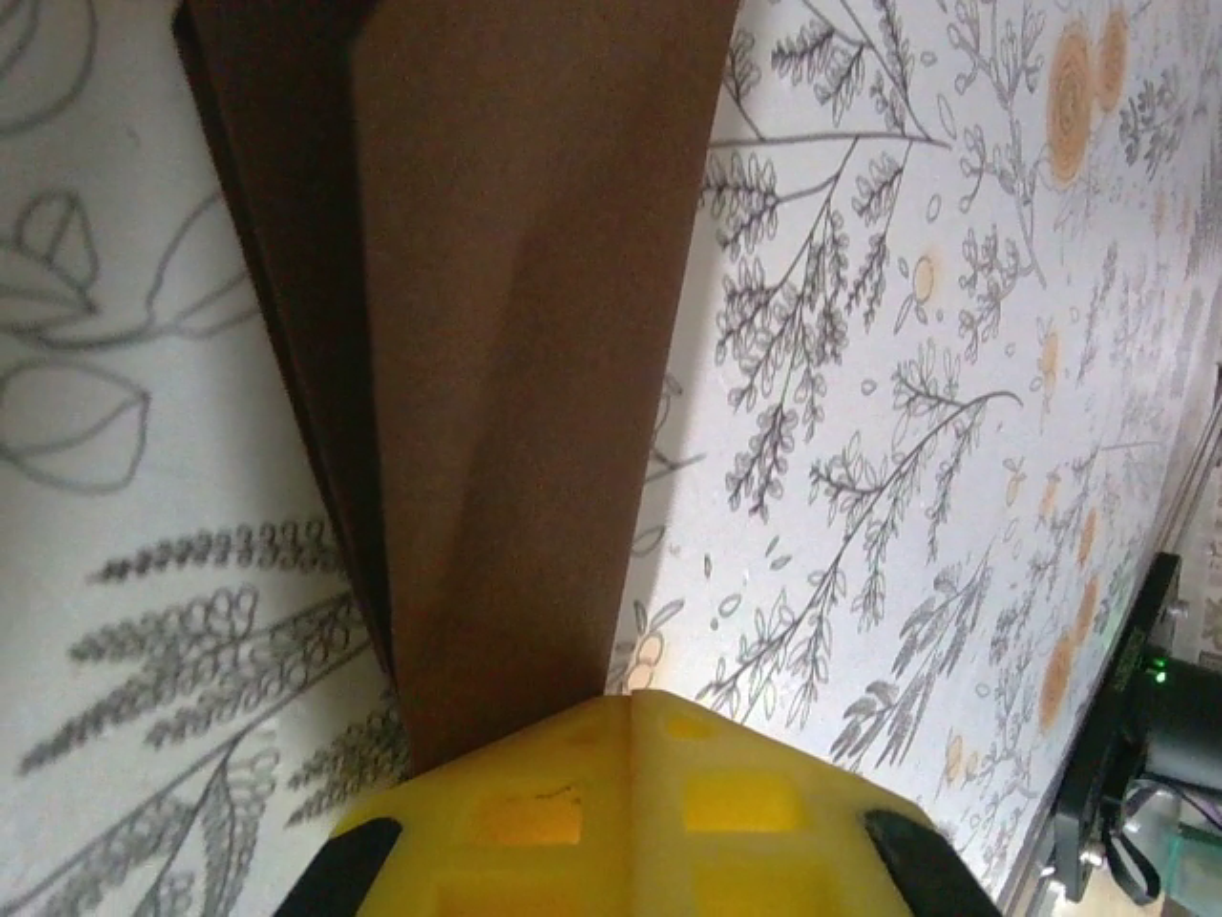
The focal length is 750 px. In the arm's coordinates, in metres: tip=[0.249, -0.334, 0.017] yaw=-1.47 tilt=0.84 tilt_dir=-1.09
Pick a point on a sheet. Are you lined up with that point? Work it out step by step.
Sheet: pixel (518, 383)
Going straight down, the gripper lands at: (611, 721)
Error right in the image ≈ -0.016 m
Error up in the image ≈ 0.045 m
Image right, in the arm's axes = (cos(yaw), sin(yaw)) = (cos(-1.47), sin(-1.47)) = (0.101, -0.995)
Image up, in the arm's axes = (-sin(yaw), cos(yaw)) = (0.995, 0.101)
Move = error right * image right + error up * image up = -0.016 * (0.101, -0.995) + 0.045 * (0.995, 0.101) = (0.043, 0.020) m
New position = tip + move = (0.249, -0.334) + (0.043, 0.020) = (0.292, -0.314) m
Length of the move = sqrt(0.043^2 + 0.020^2) = 0.047 m
Lined up (within 0.02 m)? 0.047 >= 0.02, so no
